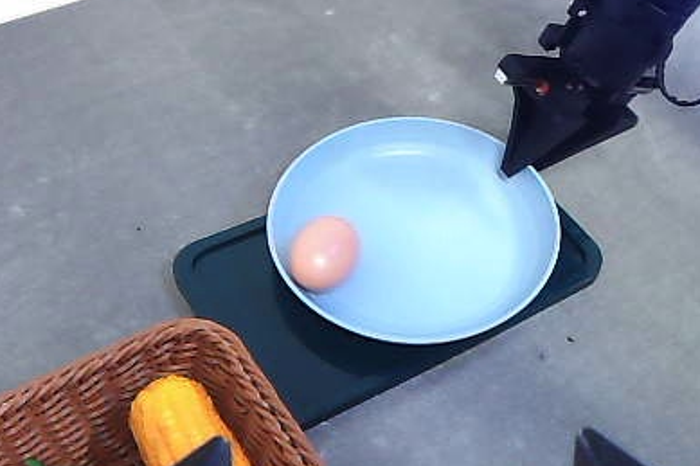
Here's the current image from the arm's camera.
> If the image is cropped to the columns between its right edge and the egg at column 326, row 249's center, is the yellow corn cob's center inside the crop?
no
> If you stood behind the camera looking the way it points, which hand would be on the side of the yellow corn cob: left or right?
left
